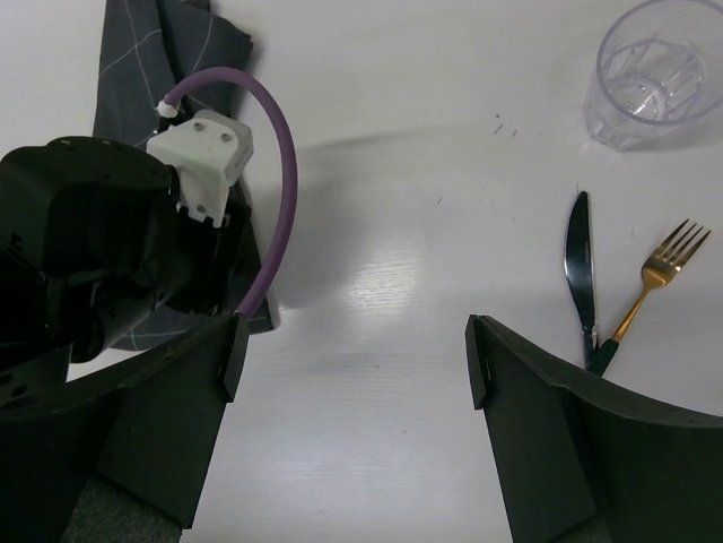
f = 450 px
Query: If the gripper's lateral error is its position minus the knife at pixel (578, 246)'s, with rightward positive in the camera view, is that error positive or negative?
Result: negative
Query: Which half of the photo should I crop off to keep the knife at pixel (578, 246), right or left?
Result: left
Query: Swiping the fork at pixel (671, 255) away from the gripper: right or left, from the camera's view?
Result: right
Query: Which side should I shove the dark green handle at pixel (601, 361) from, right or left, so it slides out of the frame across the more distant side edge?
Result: right
